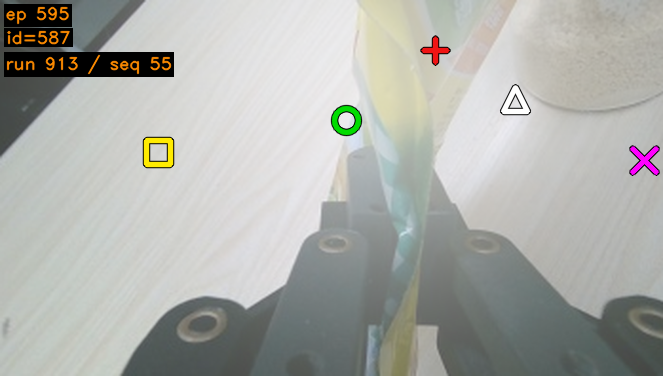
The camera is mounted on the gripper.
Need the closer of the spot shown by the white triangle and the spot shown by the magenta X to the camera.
the spot shown by the magenta X
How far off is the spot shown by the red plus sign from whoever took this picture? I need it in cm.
7.7 centimetres
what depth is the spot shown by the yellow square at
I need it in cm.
32.6 centimetres
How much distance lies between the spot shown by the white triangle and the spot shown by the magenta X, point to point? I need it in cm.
6.6 centimetres
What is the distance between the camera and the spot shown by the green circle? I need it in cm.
25.4 centimetres
